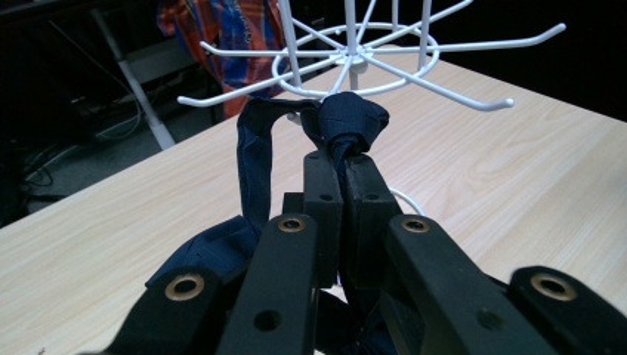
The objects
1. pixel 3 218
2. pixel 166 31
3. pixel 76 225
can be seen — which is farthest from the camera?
pixel 3 218

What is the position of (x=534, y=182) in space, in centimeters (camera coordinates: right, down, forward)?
(25.6, 0.6, 37.0)

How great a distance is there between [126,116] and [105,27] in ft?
1.84

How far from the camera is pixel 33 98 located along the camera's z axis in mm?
1422

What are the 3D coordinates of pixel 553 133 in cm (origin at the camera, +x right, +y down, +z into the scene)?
(32.0, -5.9, 42.4)

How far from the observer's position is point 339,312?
9.9cm

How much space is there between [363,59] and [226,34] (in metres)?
0.93

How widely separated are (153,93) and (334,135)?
80.89 inches

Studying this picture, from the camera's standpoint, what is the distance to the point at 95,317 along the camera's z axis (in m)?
0.31

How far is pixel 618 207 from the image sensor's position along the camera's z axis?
13.18 inches

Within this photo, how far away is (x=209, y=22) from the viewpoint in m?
0.99

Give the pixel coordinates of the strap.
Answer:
(255,156)

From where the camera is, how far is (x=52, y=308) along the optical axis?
0.32m

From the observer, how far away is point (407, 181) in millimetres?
392

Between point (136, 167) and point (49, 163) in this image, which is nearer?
point (136, 167)

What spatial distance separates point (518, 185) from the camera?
1.209 feet

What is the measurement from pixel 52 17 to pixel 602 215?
161.9cm

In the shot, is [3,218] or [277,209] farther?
[3,218]
